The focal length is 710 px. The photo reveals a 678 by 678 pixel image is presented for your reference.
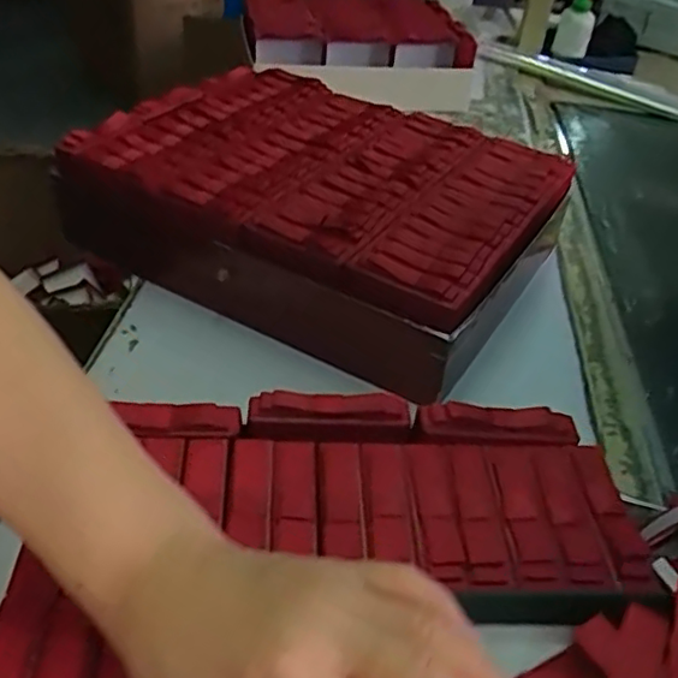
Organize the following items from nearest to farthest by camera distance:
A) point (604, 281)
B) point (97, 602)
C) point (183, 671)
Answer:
point (183, 671) → point (97, 602) → point (604, 281)

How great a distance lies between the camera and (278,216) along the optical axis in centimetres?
55.0

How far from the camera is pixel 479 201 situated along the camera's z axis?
1.974ft

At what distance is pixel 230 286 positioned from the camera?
22.75 inches

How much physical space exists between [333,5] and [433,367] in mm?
668

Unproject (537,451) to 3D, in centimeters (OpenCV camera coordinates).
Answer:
(10.7, 6.0, 37.9)

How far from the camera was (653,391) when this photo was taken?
588 mm

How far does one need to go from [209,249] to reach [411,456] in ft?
0.90

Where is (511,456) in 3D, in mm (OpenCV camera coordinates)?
(91, 62, 375)

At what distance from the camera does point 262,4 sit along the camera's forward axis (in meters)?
1.06

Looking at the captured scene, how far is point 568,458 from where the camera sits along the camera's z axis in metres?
0.37

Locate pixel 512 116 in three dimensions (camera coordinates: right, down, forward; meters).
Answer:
(0.249, -0.319, 1.012)

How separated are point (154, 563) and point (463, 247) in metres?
0.36

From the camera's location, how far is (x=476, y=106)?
3.447 feet

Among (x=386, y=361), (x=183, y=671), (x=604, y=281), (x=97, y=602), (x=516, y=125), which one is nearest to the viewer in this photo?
(x=183, y=671)

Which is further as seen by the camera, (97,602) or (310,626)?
(97,602)

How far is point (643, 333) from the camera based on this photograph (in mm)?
657

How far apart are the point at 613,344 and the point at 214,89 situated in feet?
1.58

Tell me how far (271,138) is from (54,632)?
0.50 metres

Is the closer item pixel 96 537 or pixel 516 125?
pixel 96 537

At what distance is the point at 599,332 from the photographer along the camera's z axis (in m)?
0.63

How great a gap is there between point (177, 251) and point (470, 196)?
25.3cm

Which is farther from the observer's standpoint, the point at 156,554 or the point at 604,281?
the point at 604,281
